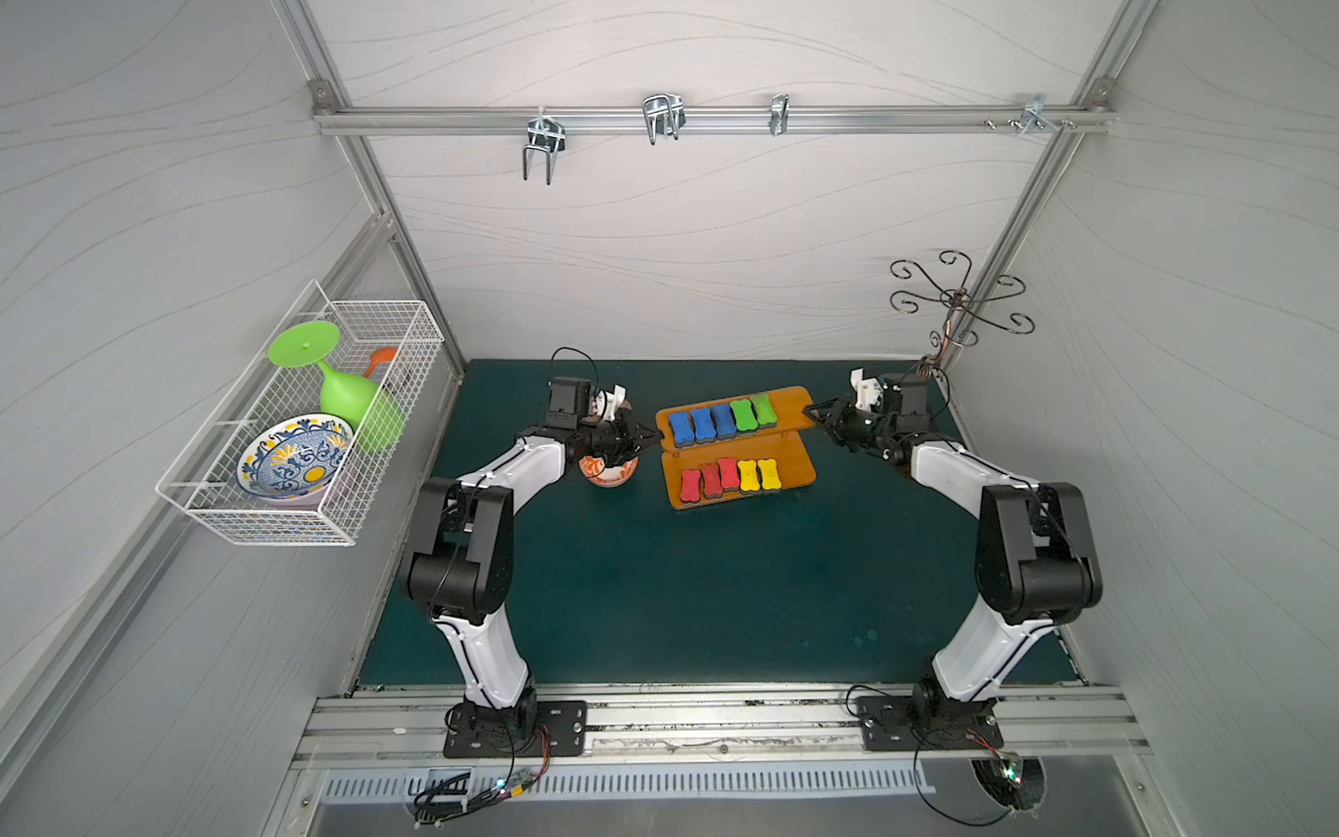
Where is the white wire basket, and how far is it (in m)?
(319, 431), 0.640 m
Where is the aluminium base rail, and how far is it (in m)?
(624, 729), 0.767 m
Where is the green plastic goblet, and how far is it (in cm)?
(307, 344), 59.2 cm
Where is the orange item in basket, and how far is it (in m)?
(377, 356), 0.788 m
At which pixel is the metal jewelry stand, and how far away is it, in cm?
(959, 307), 89.4 cm
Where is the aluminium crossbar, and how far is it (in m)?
(1045, 123), 0.752 m
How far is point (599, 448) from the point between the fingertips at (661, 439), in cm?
13.8
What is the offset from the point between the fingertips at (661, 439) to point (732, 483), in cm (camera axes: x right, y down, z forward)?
13.5, 8.8, 6.7
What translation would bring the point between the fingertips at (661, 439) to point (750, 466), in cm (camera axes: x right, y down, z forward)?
17.4, 5.9, 9.1
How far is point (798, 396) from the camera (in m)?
0.99
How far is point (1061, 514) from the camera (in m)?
0.51
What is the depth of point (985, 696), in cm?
63.3
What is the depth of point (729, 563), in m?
0.92
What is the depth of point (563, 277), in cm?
107.3
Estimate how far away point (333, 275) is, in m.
0.81
